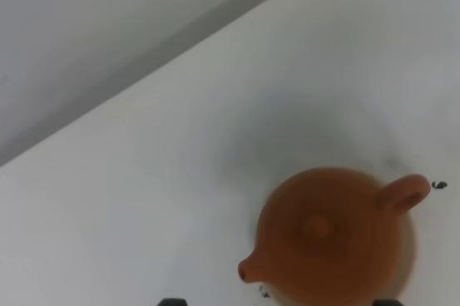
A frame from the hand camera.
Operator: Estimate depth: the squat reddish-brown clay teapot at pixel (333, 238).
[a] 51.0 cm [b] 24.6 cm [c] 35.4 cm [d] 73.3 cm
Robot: [c] 35.4 cm
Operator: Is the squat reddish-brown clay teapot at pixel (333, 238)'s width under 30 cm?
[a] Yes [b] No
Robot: [a] Yes
